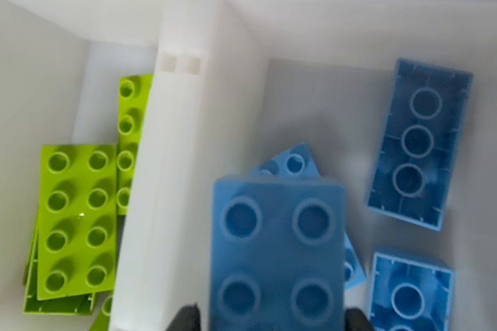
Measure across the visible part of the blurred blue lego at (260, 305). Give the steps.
Physical size ≈ 2.9 cm
Opposite edges: (210, 305), (343, 307)
Apparent size = sqrt((343 - 210)^2 + (307 - 305)^2) = 133 px
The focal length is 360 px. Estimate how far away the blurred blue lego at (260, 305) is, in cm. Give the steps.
Distance from the camera = focal length * physical size / apparent size = 360 * 2.9 / 133 = 7.8 cm
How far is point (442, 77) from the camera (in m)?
0.153
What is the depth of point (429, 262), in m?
0.147
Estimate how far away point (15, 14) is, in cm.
17.7
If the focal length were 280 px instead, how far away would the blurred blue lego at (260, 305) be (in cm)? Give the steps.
Distance from the camera = focal length * physical size / apparent size = 280 * 2.9 / 133 = 6.1 cm
